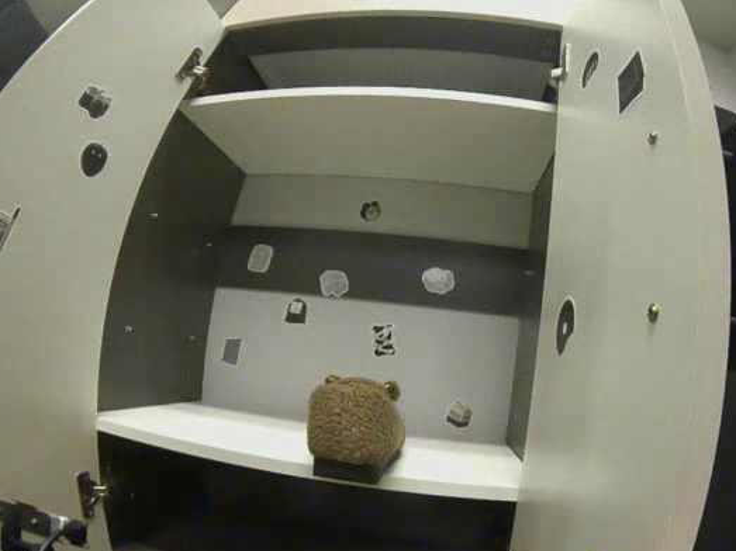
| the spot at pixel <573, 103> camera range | 0.370 meters |
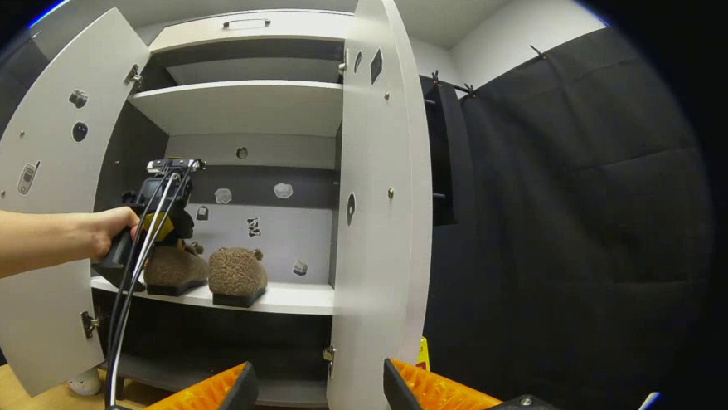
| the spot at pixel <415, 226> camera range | 0.165 meters |
